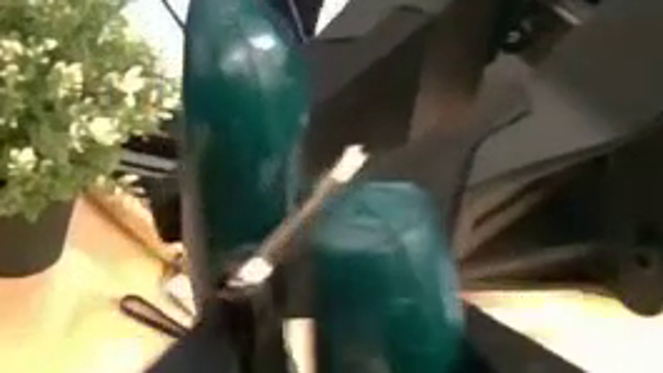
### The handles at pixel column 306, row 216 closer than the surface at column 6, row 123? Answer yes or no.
yes

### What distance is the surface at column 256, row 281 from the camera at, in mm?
I'd say 92 mm.

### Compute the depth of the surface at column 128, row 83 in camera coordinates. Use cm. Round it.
The camera is 41 cm from the surface at column 128, row 83.

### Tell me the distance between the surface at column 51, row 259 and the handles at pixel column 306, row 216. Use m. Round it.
About 0.45 m apart.

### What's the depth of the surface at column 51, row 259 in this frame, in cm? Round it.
Close to 51 cm.

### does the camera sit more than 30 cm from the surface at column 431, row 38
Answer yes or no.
no

